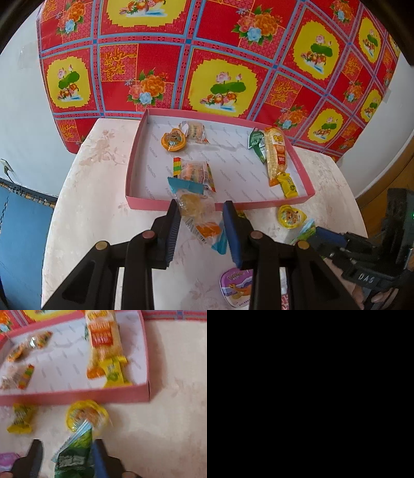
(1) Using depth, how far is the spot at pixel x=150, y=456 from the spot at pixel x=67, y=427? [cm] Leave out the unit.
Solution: 9.1
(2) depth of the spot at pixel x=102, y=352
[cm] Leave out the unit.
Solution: 19.7
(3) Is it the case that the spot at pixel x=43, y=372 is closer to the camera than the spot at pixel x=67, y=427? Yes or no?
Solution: no
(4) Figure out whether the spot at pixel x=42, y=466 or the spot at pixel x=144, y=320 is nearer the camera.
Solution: spot at pixel x=42, y=466
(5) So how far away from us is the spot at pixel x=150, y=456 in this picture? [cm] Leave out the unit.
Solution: 14.0
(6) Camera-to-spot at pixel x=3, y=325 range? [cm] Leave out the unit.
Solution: 30.2
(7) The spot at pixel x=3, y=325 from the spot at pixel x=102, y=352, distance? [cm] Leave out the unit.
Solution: 25.8
